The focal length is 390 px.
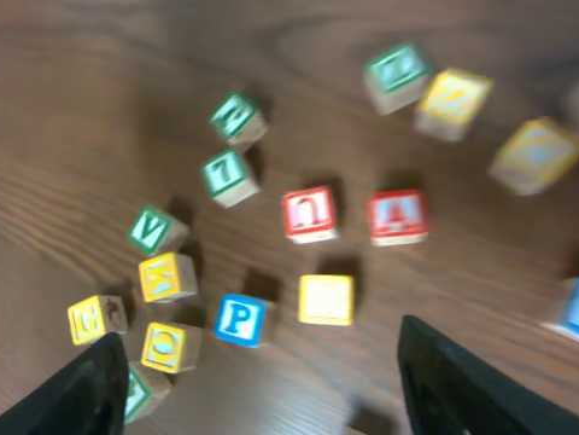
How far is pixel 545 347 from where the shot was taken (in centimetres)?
24.5

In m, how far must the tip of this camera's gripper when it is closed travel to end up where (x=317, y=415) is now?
0.196

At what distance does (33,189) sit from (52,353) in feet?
0.531

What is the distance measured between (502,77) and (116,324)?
0.337 meters

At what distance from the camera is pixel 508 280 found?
0.843 feet

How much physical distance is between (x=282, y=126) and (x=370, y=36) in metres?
0.099

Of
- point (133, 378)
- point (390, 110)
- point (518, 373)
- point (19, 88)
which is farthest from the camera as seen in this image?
point (19, 88)

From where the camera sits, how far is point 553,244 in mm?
256

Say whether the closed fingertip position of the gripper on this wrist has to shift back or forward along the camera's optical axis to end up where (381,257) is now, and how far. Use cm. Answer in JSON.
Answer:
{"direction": "forward", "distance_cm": 18.2}

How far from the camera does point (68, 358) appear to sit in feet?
1.034

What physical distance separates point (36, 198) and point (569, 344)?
438mm

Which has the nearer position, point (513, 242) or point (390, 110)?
point (513, 242)

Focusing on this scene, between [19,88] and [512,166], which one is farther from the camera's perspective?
[19,88]

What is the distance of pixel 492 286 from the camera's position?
25.8 cm

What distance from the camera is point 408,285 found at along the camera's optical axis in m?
0.269

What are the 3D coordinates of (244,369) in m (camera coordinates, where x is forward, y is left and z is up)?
(0.280, 0.033, -0.109)

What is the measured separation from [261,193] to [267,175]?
15mm

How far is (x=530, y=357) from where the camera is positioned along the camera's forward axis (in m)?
0.245

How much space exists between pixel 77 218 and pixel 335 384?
0.265m

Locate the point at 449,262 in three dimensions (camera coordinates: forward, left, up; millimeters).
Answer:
(267, -103, -30)

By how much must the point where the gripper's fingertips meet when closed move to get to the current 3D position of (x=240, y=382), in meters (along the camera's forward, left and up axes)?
(0.185, 0.026, -0.084)

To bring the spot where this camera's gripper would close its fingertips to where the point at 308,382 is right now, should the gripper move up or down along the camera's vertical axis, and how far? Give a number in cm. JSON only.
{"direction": "down", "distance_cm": 7.8}

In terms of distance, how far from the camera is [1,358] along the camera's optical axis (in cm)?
33.1

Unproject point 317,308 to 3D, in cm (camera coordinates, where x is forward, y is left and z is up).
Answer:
(24.9, -1.7, -5.7)

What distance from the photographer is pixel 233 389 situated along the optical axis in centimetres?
27.9

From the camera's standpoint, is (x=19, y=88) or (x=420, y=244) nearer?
(x=420, y=244)

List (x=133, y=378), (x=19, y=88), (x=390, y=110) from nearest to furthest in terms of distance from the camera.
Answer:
(x=133, y=378), (x=390, y=110), (x=19, y=88)
